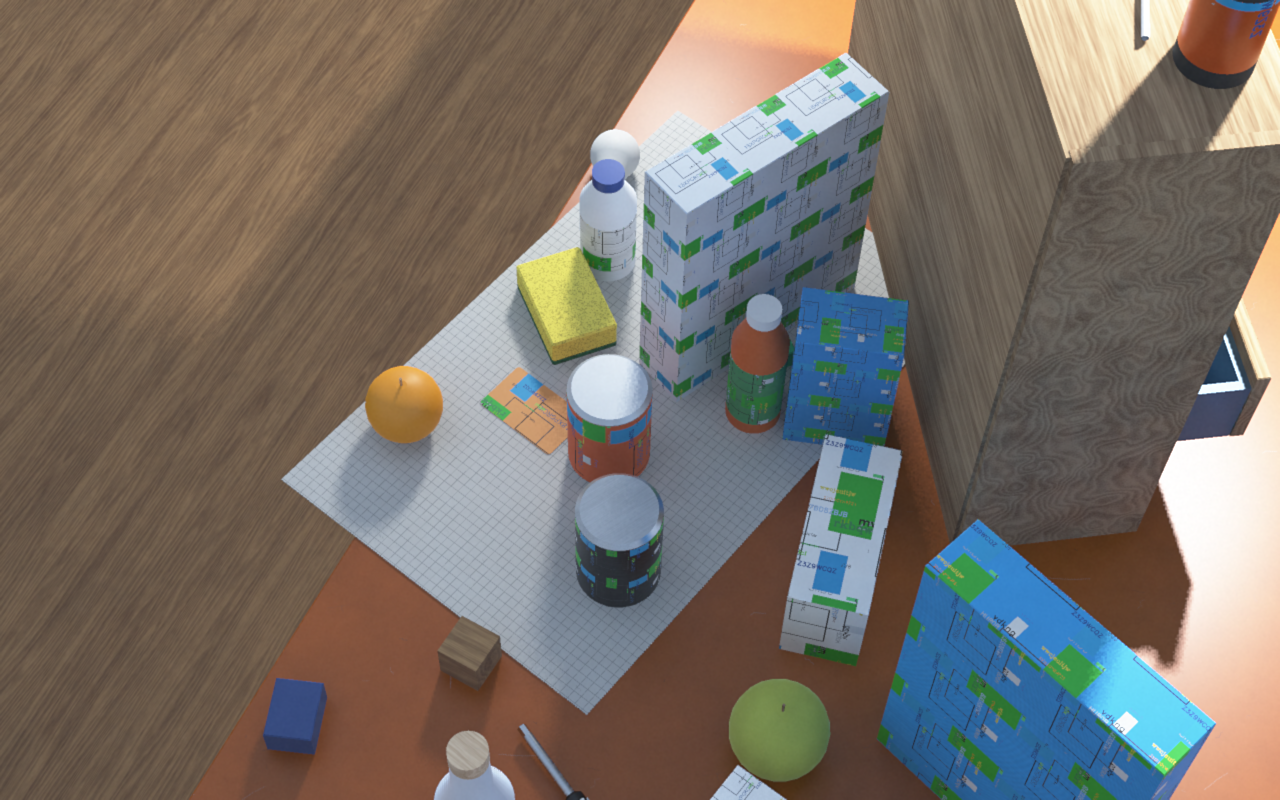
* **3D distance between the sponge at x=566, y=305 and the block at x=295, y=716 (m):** 0.5
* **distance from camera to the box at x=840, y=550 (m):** 1.7
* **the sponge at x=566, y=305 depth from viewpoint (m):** 1.9
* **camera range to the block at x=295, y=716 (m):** 1.7
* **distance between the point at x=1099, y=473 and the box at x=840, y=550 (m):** 0.2
